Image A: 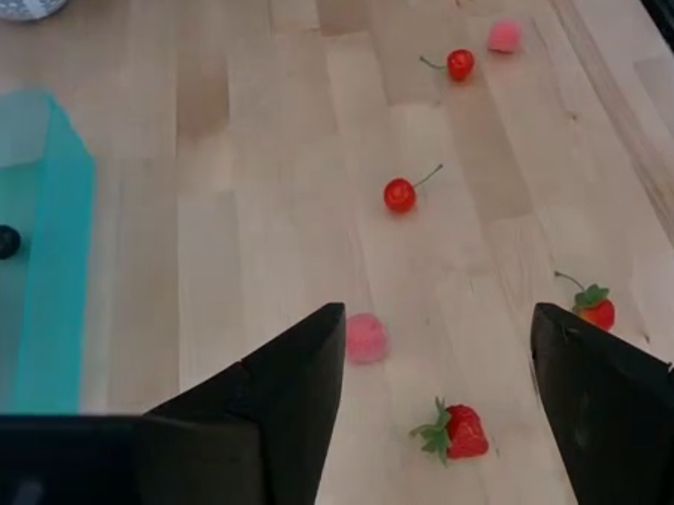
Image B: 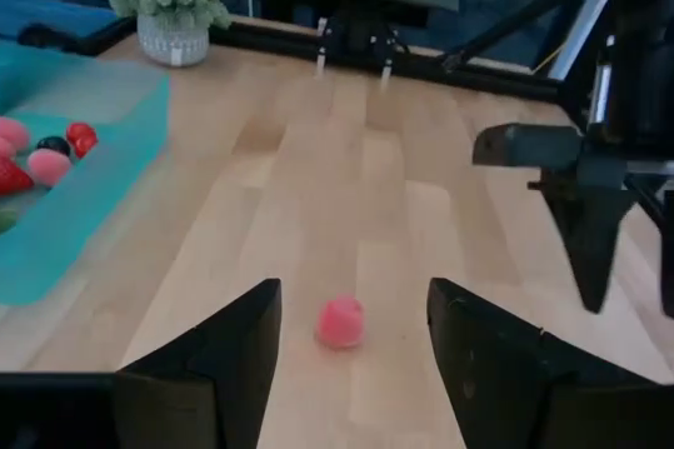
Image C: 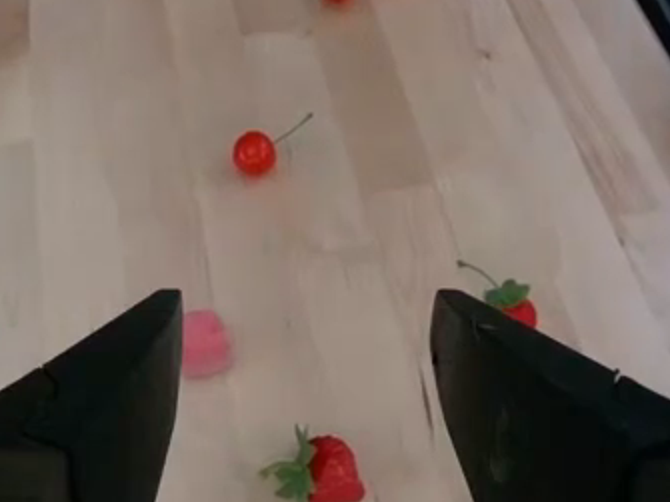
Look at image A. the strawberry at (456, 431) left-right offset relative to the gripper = right 2.5 cm
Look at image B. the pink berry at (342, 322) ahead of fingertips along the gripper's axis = 12.8 cm
